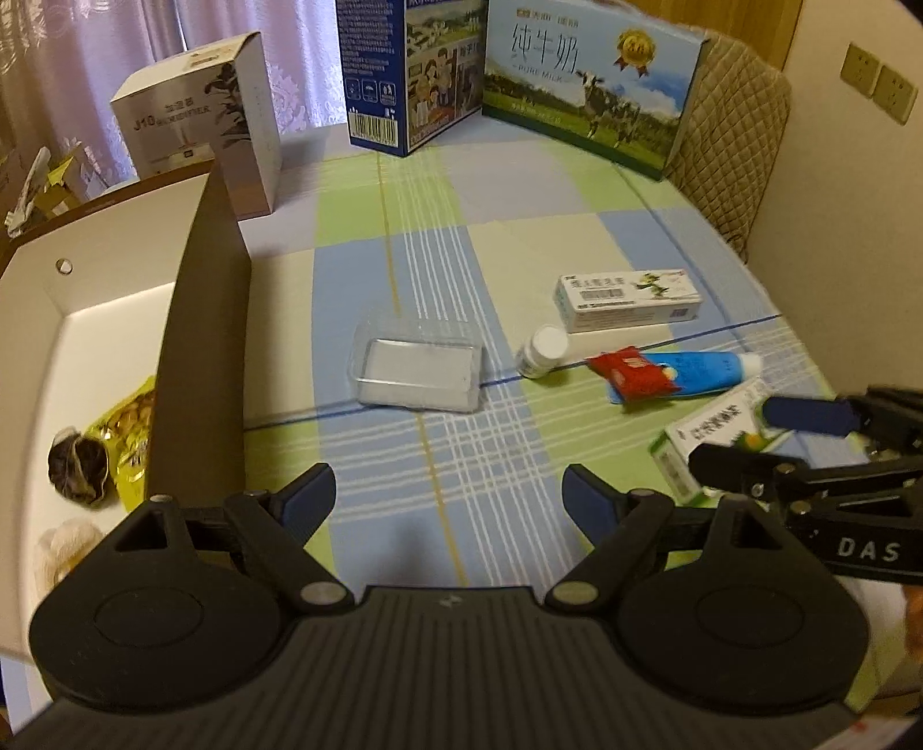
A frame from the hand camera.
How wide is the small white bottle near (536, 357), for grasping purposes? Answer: 2.5 cm.
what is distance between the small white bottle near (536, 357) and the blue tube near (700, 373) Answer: 14.2 cm.
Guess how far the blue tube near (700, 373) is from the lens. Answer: 29.6 cm.
